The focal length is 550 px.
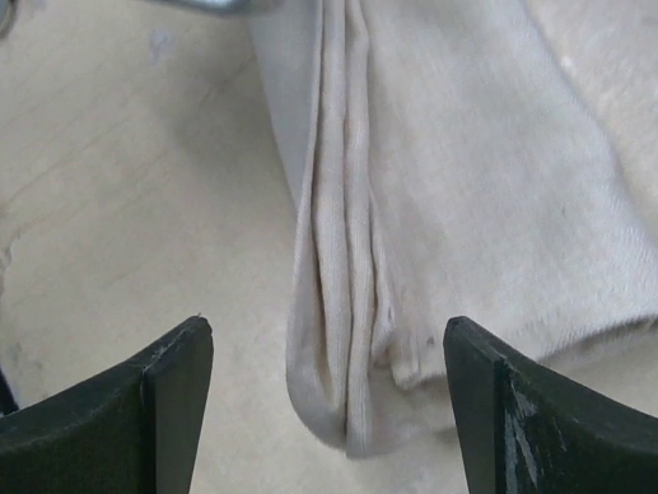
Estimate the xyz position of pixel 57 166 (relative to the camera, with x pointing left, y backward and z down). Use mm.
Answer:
(145, -298, -43)

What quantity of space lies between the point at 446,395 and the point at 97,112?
0.753ft

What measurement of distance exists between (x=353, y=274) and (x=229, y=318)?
8.5 centimetres

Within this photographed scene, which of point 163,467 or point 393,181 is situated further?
point 393,181

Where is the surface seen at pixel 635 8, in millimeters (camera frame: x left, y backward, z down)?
(-103, -187, -80)

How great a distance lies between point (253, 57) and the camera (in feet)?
0.831

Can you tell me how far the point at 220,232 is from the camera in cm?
24.4

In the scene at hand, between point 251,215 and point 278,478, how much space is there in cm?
10.8

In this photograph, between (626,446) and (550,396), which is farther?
(550,396)

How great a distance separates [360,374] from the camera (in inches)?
6.25

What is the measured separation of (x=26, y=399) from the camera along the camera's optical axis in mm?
279

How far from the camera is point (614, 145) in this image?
18.1cm

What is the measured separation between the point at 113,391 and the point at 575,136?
152mm

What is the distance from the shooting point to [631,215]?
0.529ft

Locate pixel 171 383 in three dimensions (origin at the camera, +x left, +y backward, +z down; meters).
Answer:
(0.031, -0.107, 0.027)

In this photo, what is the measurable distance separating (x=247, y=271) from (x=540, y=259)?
11.9 cm

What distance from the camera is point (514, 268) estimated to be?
0.175 meters

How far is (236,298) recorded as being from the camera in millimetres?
235

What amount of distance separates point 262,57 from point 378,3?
5.0cm

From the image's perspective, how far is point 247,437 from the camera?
0.221 metres

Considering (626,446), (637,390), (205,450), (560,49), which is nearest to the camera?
(626,446)

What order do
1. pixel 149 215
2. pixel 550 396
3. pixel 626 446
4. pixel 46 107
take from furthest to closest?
1. pixel 46 107
2. pixel 149 215
3. pixel 550 396
4. pixel 626 446

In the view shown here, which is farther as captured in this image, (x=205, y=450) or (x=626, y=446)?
(x=205, y=450)
